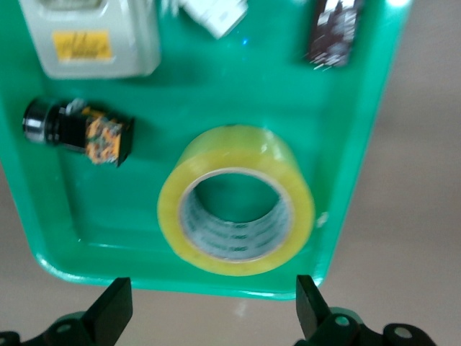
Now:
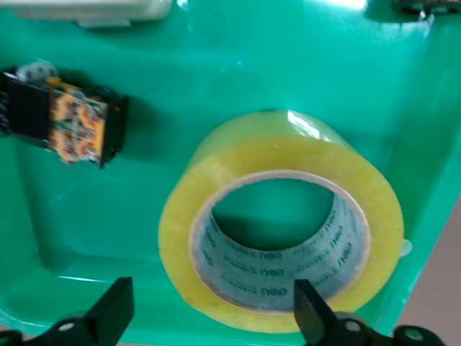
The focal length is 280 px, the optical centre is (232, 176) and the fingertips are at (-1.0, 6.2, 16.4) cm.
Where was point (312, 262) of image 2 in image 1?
[266, 229]
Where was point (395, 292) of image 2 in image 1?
[323, 249]
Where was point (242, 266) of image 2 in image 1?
[218, 233]
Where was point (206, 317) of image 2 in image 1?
[191, 265]
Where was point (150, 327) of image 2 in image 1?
[155, 278]
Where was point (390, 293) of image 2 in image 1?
[319, 250]
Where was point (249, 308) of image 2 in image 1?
[220, 258]
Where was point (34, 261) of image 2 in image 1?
[70, 232]
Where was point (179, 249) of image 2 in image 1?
[170, 219]
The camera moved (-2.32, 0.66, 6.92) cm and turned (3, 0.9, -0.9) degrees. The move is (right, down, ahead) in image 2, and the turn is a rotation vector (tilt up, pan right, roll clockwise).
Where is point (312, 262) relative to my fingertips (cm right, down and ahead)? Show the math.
Match in image 1: (266, 229)
Lens distortion: small
With the camera's turn undone = (266, 229) rotated by (-3, -0.9, 0.9) degrees = (261, 245)
Disparity in x = 261 − 312 = -51 px
Pixels from centre = 261 − 232 = 29 px
Depth = (focal length × move right − pixels from centre × move ahead) ÷ disparity = (280 × (-2.32) − 29 × 6.92) ÷ (-51) = (-649.6 − 200.68) ÷ (-51) = -850.28 ÷ (-51) = 16.7 cm
Right of the camera = (x − centre x) × depth ÷ focal length = (312 − 232) × 16.7 ÷ 280 = 4.8 cm
Down from the camera = (y − centre y) × depth ÷ focal length = (262 − 176) × 16.7 ÷ 280 = 5.1 cm
Offset = (right, down, depth) − fingertips = (4.8, 5.1, 16.7) − (-1.0, 6.2, 16.4) = (5.8, -1.1, 0.3) cm
Is that point where the fingertips would close? no
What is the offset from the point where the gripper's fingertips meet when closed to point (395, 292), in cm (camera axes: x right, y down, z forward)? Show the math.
Match in image 1: (323, 249)
Lens distortion: small
With the camera's turn undone = (323, 249) rotated by (-3, -0.9, 0.9) degrees = (318, 266)
Disparity in x = 318 − 395 = -77 px
Pixels from centre = 318 − 232 = 86 px
Depth = (focal length × move right − pixels from centre × move ahead) ÷ disparity = (280 × (-2.32) − 86 × 6.92) ÷ (-77) = (-649.6 − 595.12) ÷ (-77) = -1244.72 ÷ (-77) = 16.2 cm
Right of the camera ≈ 9.6 cm
Down from the camera ≈ 6.8 cm
Offset = (right, down, depth) − fingertips = (9.6, 6.8, 16.2) − (-1.0, 6.2, 16.4) = (10.6, 0.6, -0.2) cm
Is that point where the fingertips would close? no
